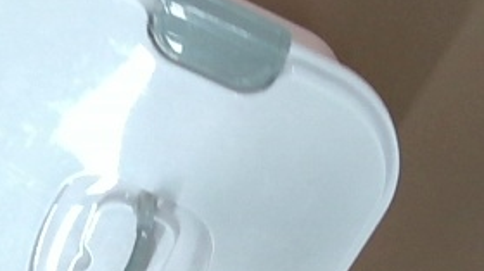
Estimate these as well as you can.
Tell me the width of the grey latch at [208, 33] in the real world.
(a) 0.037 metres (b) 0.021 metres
(a) 0.037 metres
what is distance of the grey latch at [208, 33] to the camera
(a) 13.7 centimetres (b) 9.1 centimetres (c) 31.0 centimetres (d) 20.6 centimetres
(c) 31.0 centimetres
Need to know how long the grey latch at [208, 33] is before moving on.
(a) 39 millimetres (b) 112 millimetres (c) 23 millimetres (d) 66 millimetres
(d) 66 millimetres
